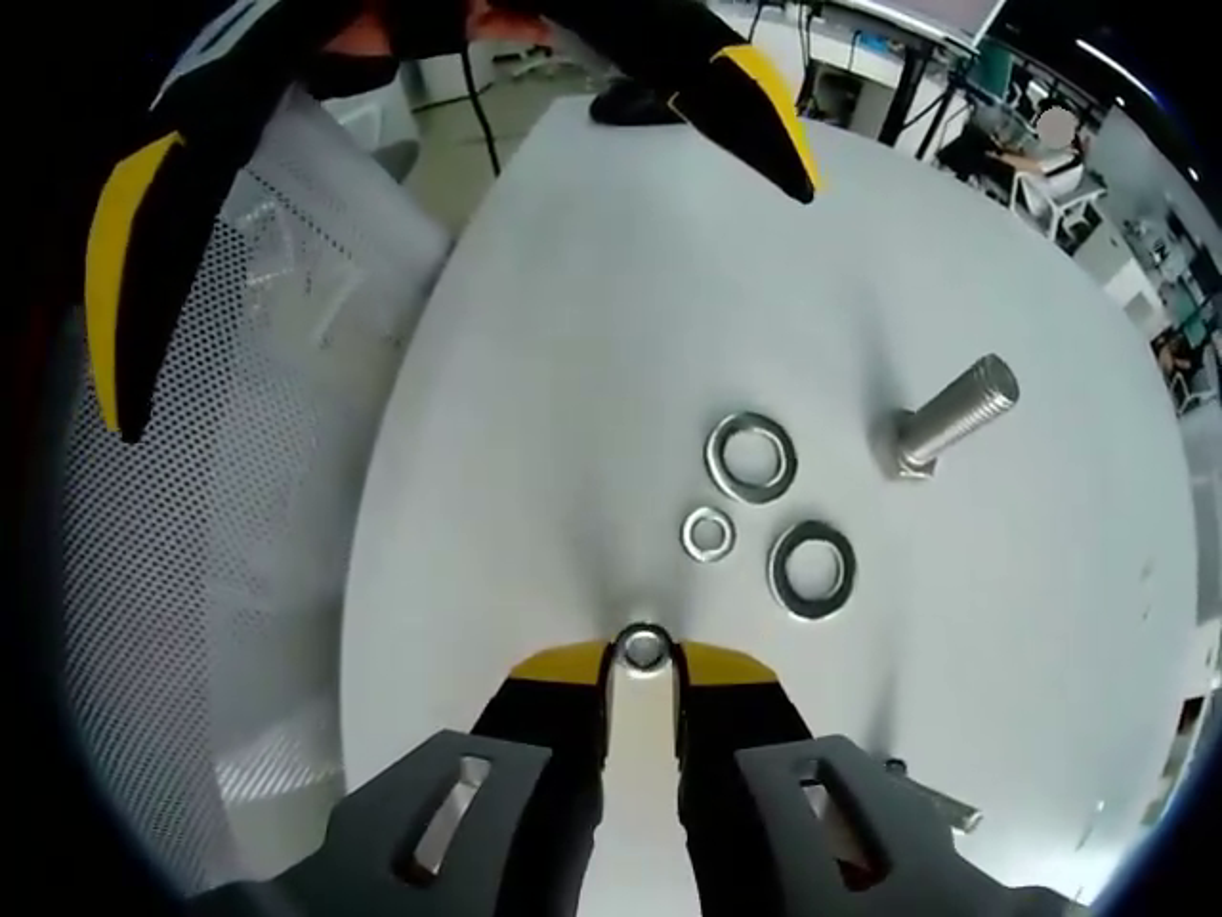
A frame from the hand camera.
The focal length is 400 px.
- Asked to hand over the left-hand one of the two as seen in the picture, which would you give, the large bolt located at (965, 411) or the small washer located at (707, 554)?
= the small washer
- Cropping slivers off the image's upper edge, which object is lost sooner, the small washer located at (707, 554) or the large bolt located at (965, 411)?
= the large bolt
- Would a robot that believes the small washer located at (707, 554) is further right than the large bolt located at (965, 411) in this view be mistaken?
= yes
